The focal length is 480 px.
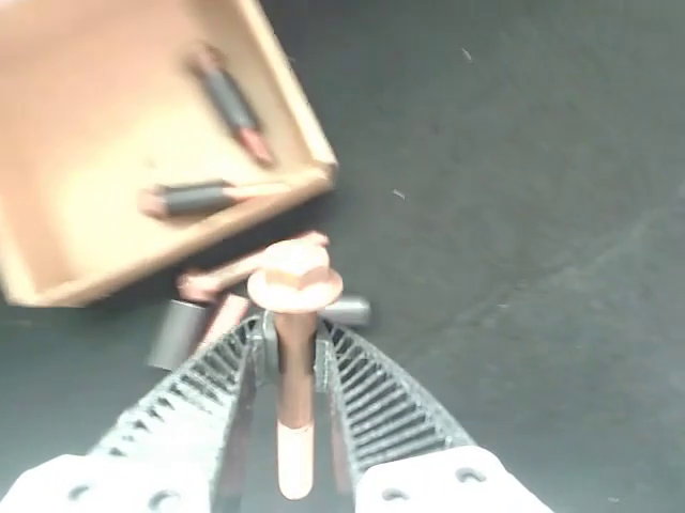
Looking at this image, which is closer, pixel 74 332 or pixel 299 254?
pixel 299 254

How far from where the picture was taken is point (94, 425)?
9.93 inches

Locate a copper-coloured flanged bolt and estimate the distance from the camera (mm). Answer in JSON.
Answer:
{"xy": [294, 286], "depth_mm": 114}

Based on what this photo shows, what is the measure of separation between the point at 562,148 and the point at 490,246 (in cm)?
6.8

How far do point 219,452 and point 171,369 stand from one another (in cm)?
17.4

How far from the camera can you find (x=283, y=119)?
0.842 ft

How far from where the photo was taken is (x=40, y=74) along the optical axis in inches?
10.59

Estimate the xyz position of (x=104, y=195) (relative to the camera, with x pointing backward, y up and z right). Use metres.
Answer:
(-0.262, 0.032, -0.129)

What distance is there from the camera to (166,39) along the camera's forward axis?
270 millimetres

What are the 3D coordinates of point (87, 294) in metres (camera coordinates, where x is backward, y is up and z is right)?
(-0.241, -0.020, -0.127)

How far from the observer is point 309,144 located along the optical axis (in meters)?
0.225

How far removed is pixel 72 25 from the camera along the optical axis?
0.271 metres

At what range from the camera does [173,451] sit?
8.3cm

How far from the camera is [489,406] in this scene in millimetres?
250

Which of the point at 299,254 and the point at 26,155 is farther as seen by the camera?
the point at 26,155

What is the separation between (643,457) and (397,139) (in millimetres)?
209

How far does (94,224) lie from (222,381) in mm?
197

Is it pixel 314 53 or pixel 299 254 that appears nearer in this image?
pixel 299 254

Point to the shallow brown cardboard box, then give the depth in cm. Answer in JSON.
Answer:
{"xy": [64, 236], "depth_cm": 25.9}
